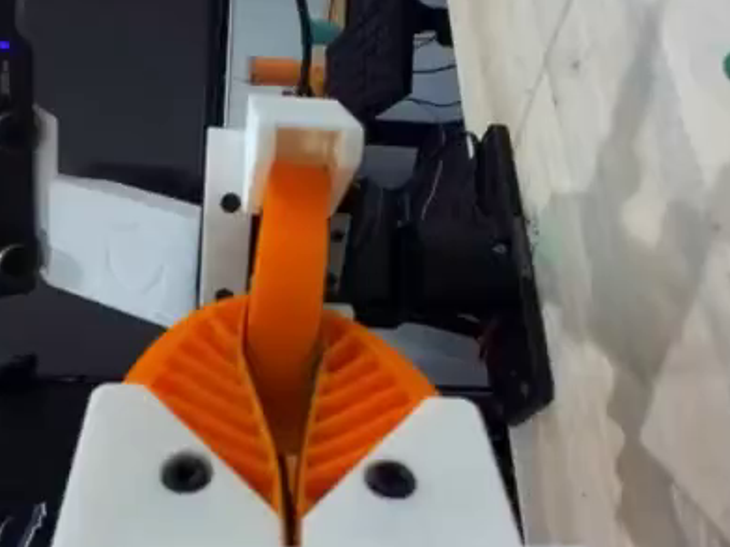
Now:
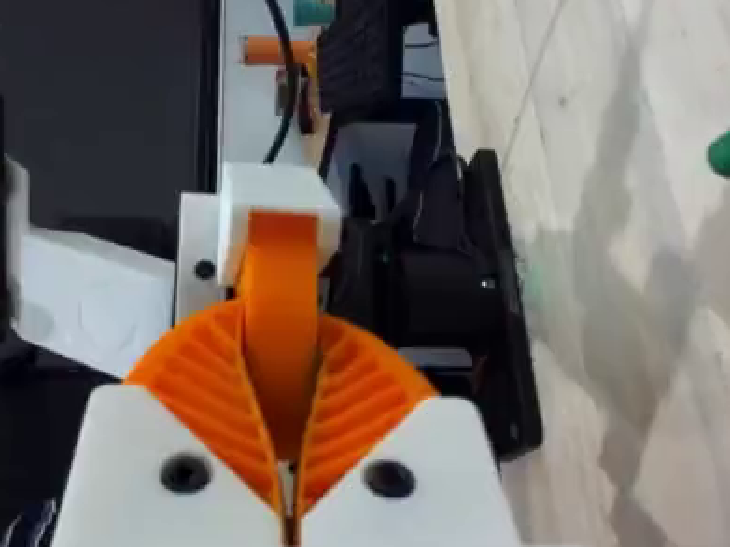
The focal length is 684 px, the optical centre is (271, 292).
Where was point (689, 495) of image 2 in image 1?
[703, 423]
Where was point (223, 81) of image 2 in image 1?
[230, 98]
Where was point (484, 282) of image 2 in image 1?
[496, 248]
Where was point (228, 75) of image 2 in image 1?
[236, 92]
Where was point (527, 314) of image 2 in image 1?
[538, 276]
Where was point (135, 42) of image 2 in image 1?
[145, 57]
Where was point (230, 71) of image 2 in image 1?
[238, 89]
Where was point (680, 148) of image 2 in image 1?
[694, 88]
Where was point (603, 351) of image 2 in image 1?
[616, 300]
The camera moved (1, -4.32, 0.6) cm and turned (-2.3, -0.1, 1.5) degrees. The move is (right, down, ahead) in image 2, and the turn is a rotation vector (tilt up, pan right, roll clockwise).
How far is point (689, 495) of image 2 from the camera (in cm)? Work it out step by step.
Match in image 1: (703, 423)
Lens distortion: small
With the camera's turn undone = (703, 423) rotated by (2.3, 0.1, -1.5) degrees = (705, 384)
Parallax in y = 384 - 495 = -111 px
Pixels from centre = 384 - 292 = 92 px
Depth = (focal length * move down - pixels from centre * move ahead) / parallax = (684 * (-4.32) - 92 * 0.6) / (-111) = (-2954.88 - 55.2) / (-111) = -3010.08 / (-111) = 27.1 cm
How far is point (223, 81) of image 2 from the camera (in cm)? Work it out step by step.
Match in image 1: (230, 98)
Lens distortion: small
With the camera's turn undone = (230, 98) rotated by (2.3, 0.1, -1.5) degrees = (225, 69)
Parallax in y = 69 - 81 = -12 px
Pixels from centre = 69 - 292 = -223 px
Depth = (focal length * move down - pixels from centre * move ahead) / parallax = (684 * (-4.32) - (-223) * 0.6) / (-12) = (-2954.88 - (-133.8)) / (-12) = -2821.08 / (-12) = 235.1 cm
